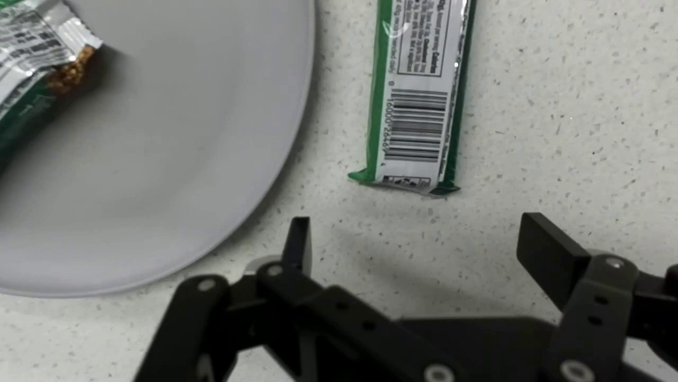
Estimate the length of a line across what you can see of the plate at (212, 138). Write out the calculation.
Actual size ≈ 13.4 cm
Edges: (24, 148), (291, 148)
Size in the image = 291 - 24 = 267 px
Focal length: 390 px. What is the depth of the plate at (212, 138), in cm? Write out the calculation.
Depth = focal length · actual size / size in the image = 390 · 13.4 / 267 = 19.6 cm
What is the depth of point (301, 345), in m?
0.097
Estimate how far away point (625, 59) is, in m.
0.188
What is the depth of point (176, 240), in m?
0.202
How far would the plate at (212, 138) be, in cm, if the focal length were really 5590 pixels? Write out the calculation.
Depth = focal length · actual size / size in the image = 5590 · 13.4 / 267 = 280.5 cm
